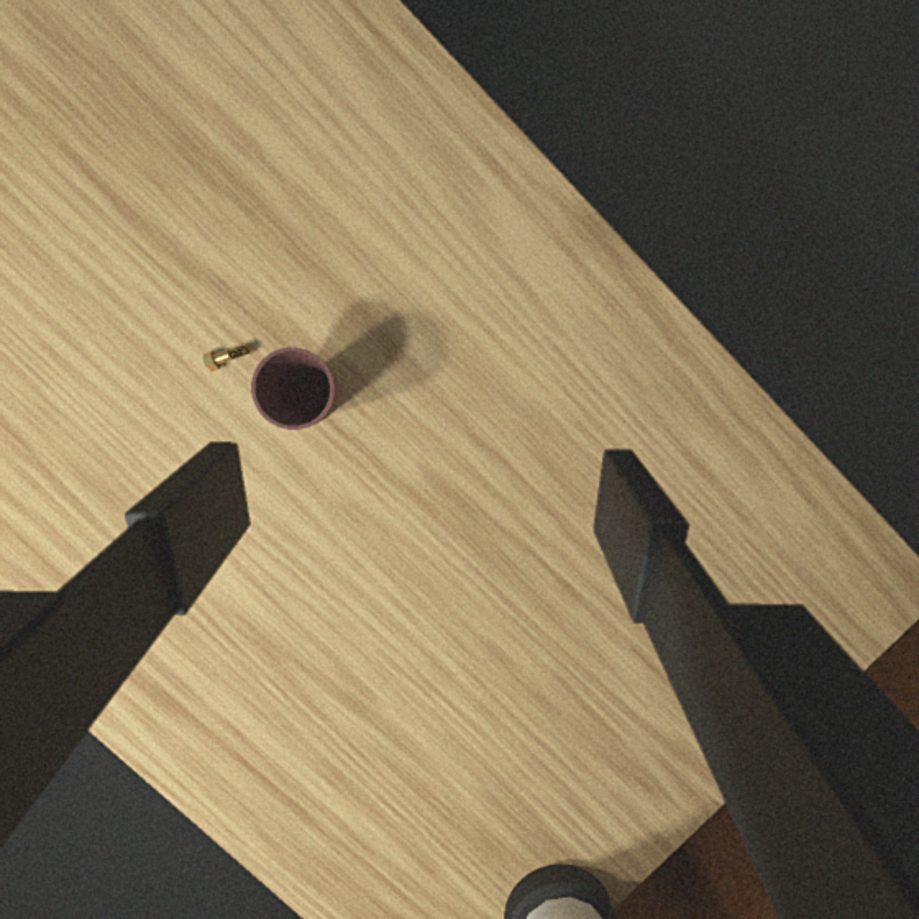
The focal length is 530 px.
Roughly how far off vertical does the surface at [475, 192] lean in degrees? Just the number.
90
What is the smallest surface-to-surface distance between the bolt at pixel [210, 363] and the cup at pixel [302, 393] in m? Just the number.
0.039
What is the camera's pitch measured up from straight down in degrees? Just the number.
5
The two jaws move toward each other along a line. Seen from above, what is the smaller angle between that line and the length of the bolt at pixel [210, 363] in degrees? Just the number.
20
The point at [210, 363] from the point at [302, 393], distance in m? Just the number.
0.067
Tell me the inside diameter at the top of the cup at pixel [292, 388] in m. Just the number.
0.046
